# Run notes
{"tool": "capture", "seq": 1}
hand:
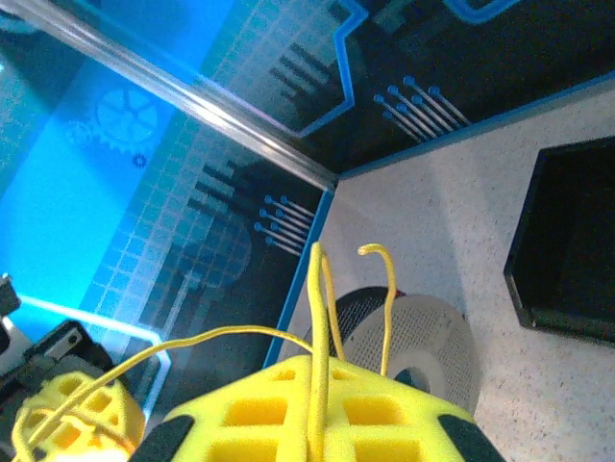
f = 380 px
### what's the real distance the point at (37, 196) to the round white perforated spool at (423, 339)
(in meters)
About 0.719m

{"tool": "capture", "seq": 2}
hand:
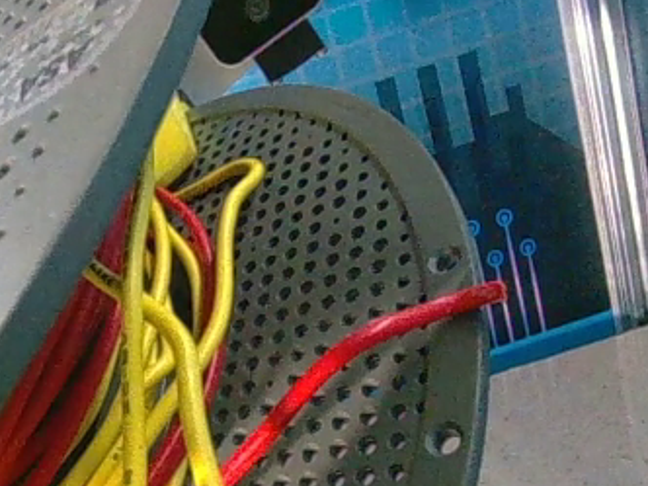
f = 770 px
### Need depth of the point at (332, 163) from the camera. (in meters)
About 0.147m

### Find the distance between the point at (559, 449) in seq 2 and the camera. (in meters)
About 0.613m

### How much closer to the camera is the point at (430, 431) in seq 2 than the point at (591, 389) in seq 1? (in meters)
0.238m

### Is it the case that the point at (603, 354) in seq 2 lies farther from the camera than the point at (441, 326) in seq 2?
Yes

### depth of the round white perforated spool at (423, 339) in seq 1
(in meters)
About 0.376m

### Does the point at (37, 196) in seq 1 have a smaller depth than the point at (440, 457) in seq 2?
No

